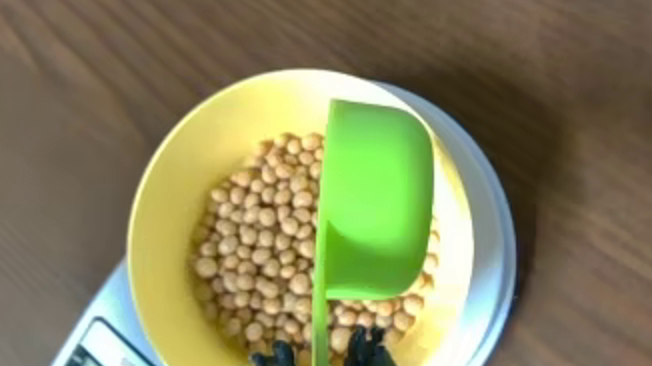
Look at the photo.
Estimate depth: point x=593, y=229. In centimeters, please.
27.4
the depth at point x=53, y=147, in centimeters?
34.2
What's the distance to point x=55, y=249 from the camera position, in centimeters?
33.1
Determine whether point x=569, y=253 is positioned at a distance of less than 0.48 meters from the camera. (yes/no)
yes
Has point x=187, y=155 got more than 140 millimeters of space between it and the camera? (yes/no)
yes
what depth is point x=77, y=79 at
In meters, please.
0.346
